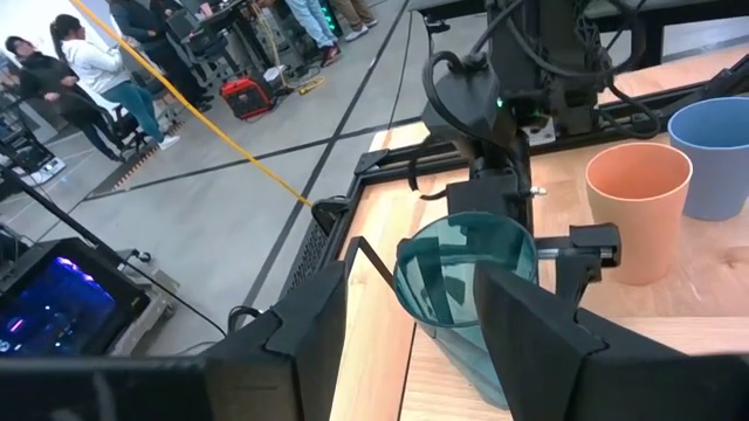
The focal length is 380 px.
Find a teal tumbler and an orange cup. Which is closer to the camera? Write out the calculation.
Teal tumbler: pixel (466, 239), depth ≈ 26.7 cm
Orange cup: pixel (638, 173), depth ≈ 36.8 cm
Depths: 26.7 < 36.8
Closer: teal tumbler
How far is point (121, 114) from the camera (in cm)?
426.9
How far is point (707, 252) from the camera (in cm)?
37.6
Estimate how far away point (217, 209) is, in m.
2.84
